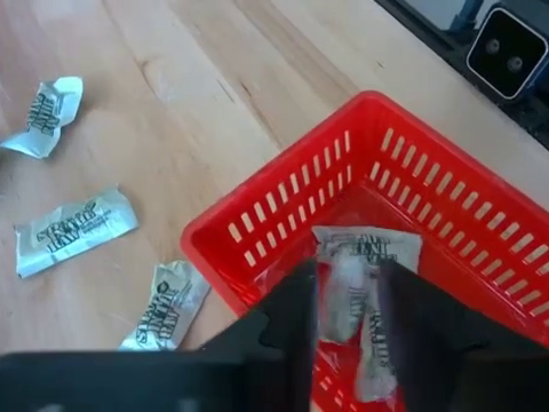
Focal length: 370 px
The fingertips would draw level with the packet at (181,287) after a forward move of 6.1 centimetres.
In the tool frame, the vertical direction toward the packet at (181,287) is down.
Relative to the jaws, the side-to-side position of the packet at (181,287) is 7.7 centimetres left.
